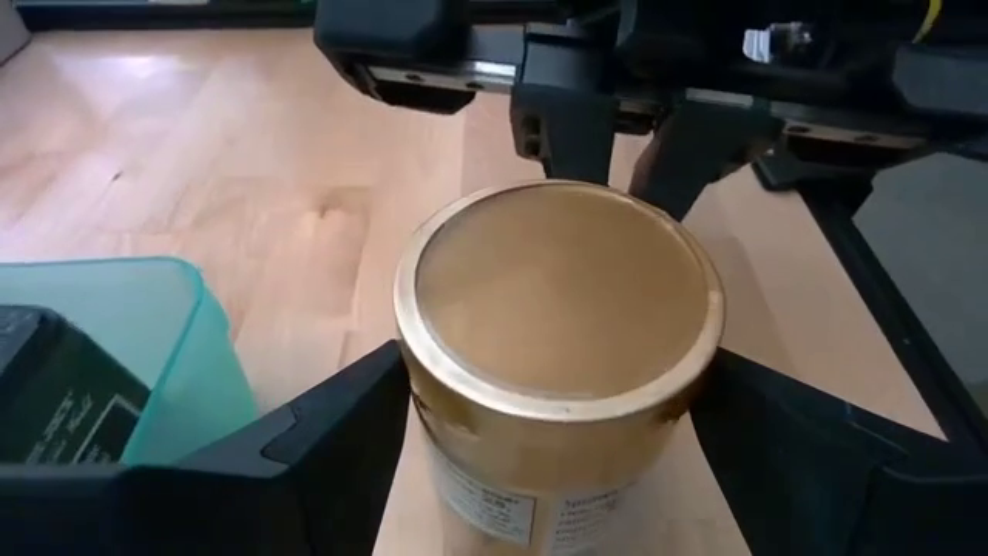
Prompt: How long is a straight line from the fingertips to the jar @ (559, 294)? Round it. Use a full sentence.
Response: Distance from the claw tips to the jar @ (559, 294) is estimated at 1 inch.

